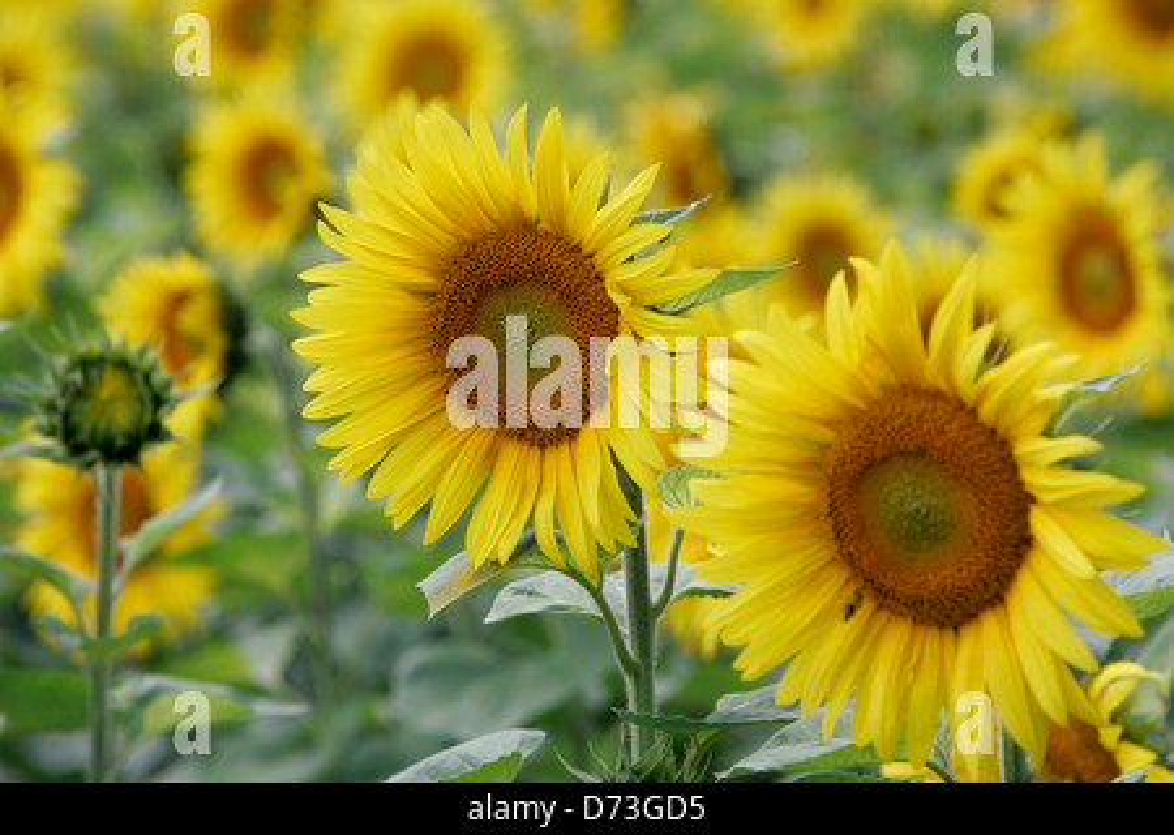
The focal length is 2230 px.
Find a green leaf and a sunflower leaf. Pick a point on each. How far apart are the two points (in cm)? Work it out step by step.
Green leaf: pixel (165, 695), depth ≈ 124.0 cm
Sunflower leaf: pixel (804, 750), depth ≈ 101.7 cm
Difference across the image ≈ 33.4 cm
Depth difference = 124.0 - 101.7 = 22.3 cm
Distance = sqrt(difference across the image^2 + depth difference^2) = sqrt(33.4^2 + 22.3^2) = 40.2 cm
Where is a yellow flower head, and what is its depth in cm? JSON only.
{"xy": [483, 285], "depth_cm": 102.4}
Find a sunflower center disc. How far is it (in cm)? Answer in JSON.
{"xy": [927, 507], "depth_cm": 100.7}
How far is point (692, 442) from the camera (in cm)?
99.2
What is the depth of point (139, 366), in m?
1.240
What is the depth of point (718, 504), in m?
0.971
